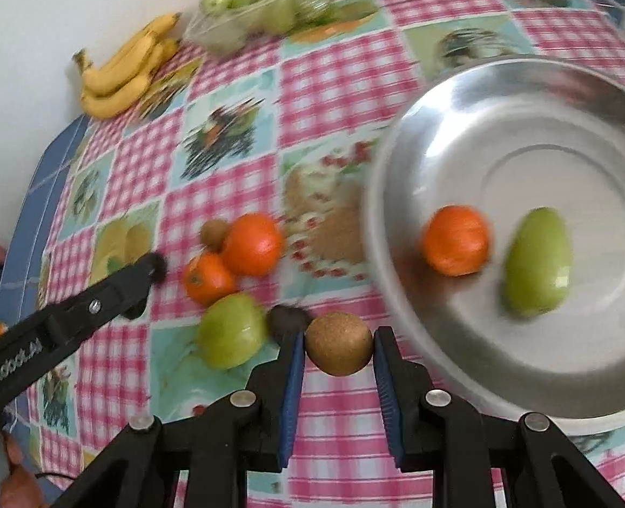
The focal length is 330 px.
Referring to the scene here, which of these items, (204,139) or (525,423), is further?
(204,139)

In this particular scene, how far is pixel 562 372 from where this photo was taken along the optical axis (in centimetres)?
12.7

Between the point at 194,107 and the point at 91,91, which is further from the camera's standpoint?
the point at 91,91

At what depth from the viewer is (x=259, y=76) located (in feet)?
1.01

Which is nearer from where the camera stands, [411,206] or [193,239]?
[411,206]

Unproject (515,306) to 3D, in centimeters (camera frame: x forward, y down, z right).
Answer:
(14.1, 2.7, 10.0)

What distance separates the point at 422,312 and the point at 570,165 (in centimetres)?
14.5

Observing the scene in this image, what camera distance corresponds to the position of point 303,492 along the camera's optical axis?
6.19 inches

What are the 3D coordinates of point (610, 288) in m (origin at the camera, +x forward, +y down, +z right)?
(0.131, 0.021, 0.169)

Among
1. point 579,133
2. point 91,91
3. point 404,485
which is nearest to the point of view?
point 404,485

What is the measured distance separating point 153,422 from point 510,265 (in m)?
0.16

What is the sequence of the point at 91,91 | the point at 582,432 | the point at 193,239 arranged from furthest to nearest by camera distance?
the point at 91,91
the point at 193,239
the point at 582,432

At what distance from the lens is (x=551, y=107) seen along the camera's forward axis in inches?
6.83

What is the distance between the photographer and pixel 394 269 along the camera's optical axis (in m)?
0.16

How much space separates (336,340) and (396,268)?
0.06m

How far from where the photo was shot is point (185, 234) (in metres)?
0.27

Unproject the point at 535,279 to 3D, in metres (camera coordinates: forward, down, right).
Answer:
(0.127, 0.012, 0.102)

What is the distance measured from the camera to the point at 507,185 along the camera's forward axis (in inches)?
6.98

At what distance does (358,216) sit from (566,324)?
0.14m

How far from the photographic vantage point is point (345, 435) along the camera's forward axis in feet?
0.54

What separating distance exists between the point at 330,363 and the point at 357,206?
12.4 centimetres

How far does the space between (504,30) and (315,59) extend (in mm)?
188

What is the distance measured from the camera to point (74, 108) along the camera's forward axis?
1.747 ft
